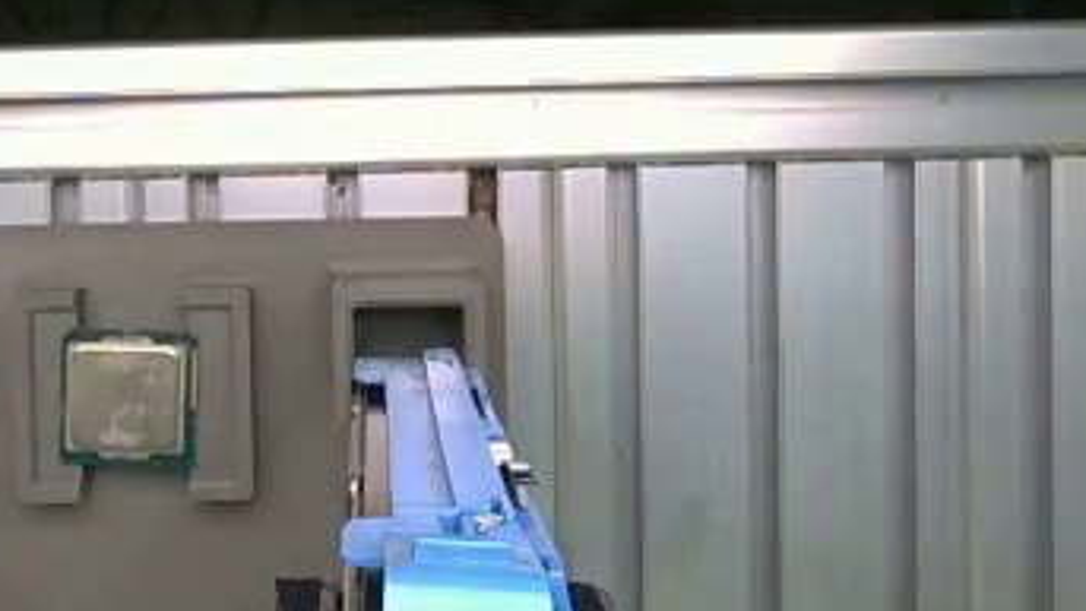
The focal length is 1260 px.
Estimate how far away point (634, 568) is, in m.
0.359
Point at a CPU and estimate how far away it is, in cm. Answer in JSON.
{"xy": [128, 397], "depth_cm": 33.8}
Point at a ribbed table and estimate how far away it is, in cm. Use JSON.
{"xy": [948, 485], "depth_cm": 35.8}
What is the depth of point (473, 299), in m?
0.319
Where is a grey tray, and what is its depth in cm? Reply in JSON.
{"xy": [286, 296], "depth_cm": 34.8}
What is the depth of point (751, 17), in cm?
118.7
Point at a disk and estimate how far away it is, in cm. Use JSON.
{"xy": [441, 485], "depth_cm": 17.0}
